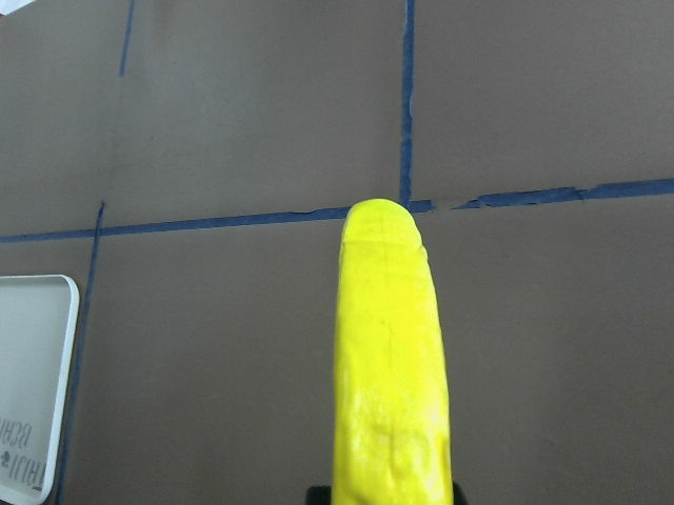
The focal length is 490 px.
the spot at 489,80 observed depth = 38.2 cm
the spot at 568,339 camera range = 32.2 cm
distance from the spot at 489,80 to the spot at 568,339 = 20.5 cm
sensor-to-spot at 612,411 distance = 30.2 cm
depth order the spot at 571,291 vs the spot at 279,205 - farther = the spot at 279,205
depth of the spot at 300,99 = 47.5 cm
